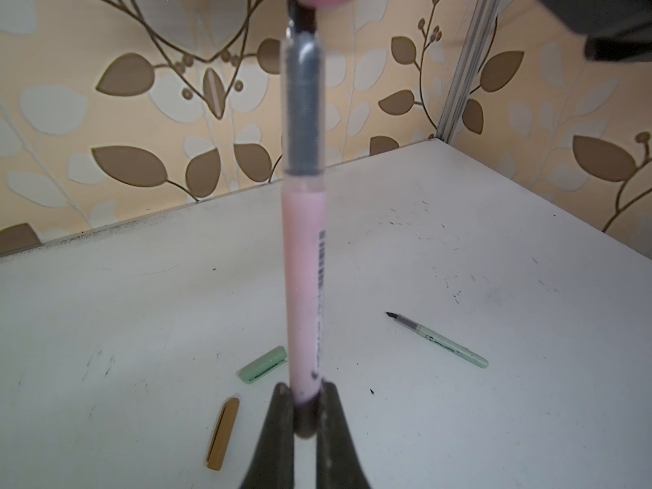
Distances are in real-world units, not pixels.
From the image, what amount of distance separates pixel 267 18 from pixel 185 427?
55.4 cm

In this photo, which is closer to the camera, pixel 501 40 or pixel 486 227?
pixel 486 227

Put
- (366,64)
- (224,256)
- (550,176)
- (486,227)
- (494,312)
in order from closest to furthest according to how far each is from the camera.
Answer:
(494,312), (224,256), (486,227), (366,64), (550,176)

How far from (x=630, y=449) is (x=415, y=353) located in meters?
0.21

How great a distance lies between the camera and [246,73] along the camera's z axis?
47.0 centimetres

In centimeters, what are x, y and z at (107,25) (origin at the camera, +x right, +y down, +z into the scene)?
(-29.9, -28.0, 35.0)

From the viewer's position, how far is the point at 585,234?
51.3 centimetres

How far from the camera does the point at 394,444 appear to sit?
279 millimetres

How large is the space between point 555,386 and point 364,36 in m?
0.60

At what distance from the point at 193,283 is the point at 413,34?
0.64 meters

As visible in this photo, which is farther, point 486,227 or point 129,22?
point 486,227

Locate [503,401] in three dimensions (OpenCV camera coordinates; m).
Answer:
(0.192, 0.161, 0.314)

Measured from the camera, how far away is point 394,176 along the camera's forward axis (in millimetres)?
624

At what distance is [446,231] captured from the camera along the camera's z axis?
0.50 metres

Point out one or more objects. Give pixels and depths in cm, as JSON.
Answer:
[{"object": "green cap", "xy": [263, 365], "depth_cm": 31.3}, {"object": "pink pen", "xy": [302, 275], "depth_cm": 6.7}]

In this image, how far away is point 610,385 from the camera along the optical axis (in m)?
0.33

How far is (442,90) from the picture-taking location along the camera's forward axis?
28.30 inches

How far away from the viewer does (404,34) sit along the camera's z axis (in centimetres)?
57.9
